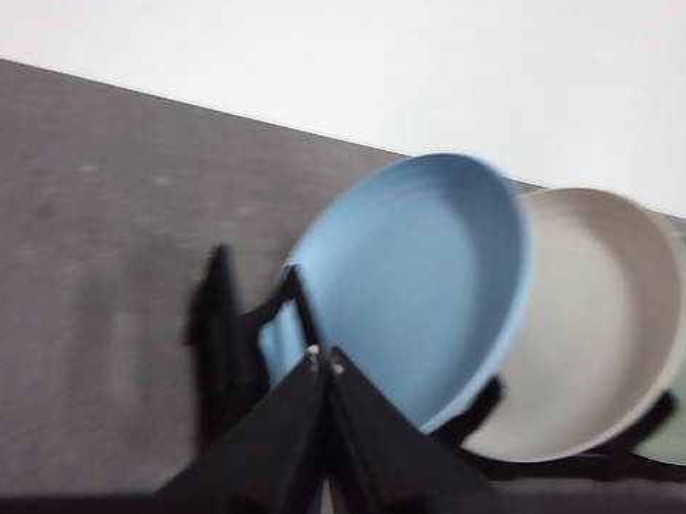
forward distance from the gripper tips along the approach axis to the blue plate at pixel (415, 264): 28 cm
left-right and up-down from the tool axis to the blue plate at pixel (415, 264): right by 6 cm, then down by 10 cm
